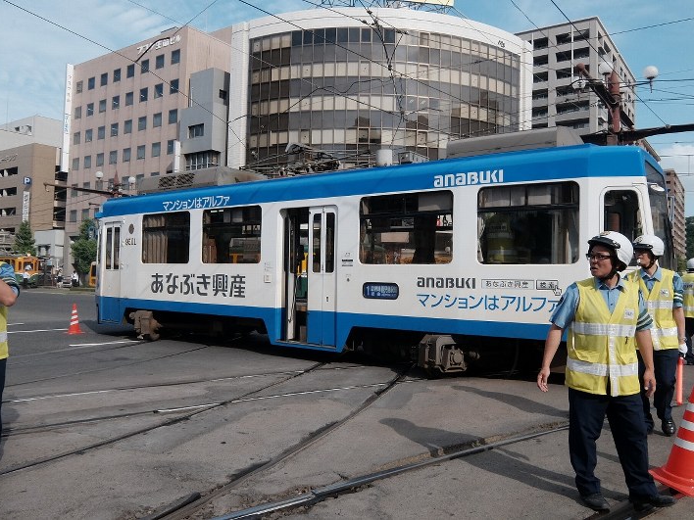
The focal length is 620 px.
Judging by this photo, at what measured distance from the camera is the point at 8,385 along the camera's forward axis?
836cm

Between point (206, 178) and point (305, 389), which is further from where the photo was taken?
point (206, 178)

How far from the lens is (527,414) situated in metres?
6.79

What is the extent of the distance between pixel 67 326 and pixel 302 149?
31.2 feet

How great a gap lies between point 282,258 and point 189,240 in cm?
251

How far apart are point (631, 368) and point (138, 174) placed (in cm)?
6617

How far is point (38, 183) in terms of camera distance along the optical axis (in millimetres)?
79221

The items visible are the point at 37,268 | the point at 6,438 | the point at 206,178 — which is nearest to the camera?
the point at 6,438

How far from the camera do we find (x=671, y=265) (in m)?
8.61

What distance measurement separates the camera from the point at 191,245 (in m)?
12.2

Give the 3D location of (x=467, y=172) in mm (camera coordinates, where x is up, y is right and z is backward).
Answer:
(1223, 1684, -8629)

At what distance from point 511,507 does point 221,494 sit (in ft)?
6.63

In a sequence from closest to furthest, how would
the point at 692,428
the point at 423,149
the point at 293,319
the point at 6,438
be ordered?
the point at 692,428
the point at 6,438
the point at 293,319
the point at 423,149

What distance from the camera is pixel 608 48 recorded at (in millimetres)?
67993

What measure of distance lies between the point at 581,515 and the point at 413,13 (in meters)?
44.6

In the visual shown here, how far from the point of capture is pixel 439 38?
4414cm

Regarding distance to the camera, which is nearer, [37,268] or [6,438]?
[6,438]

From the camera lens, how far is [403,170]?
30.4 ft

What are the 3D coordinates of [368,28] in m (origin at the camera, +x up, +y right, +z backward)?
(16.19, 1.48, -43.09)

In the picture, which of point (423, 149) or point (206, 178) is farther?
point (423, 149)

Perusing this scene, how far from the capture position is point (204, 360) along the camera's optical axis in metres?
10.8

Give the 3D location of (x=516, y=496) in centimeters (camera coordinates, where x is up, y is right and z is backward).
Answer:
(-169, 121, -440)

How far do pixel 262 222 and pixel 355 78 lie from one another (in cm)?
3485
